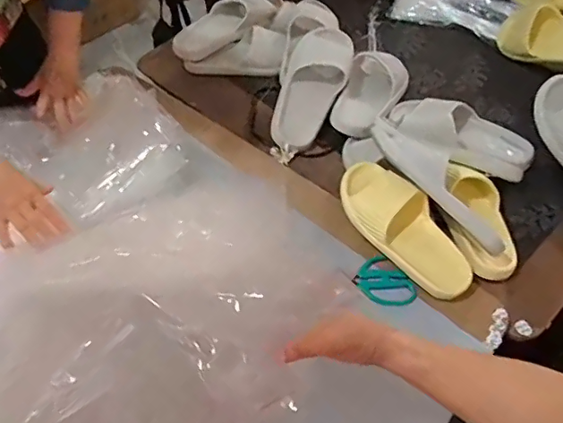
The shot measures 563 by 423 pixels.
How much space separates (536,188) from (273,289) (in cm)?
49.8

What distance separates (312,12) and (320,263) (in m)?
0.613

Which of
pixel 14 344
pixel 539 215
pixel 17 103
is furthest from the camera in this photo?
pixel 17 103

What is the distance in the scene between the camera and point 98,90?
1035 millimetres

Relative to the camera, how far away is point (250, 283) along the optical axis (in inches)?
30.87

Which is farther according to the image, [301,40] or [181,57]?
[181,57]

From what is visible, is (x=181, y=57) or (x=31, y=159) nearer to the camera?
(x=31, y=159)

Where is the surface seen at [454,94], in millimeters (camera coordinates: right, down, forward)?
(364, -247, 1076)

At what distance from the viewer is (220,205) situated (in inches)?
32.97

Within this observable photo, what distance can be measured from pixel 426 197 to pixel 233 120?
0.470 m

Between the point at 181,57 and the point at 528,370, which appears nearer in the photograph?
the point at 528,370

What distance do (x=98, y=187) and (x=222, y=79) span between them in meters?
0.425

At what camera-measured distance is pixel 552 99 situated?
2.633 feet

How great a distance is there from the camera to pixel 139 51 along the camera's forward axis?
8.227ft

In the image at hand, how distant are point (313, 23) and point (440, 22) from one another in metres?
0.353

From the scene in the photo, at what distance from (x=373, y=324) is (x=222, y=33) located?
36.35 inches

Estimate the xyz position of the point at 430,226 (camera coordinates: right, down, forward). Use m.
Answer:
(0.226, 0.022, 0.770)

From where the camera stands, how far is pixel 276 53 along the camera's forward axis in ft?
3.771

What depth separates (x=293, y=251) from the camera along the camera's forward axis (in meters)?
0.805

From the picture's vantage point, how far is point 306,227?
820 mm

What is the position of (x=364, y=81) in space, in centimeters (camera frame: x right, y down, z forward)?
(17.3, -27.2, 105.7)

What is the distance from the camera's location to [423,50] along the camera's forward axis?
117.9 centimetres

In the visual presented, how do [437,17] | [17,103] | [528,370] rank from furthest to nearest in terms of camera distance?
1. [437,17]
2. [17,103]
3. [528,370]
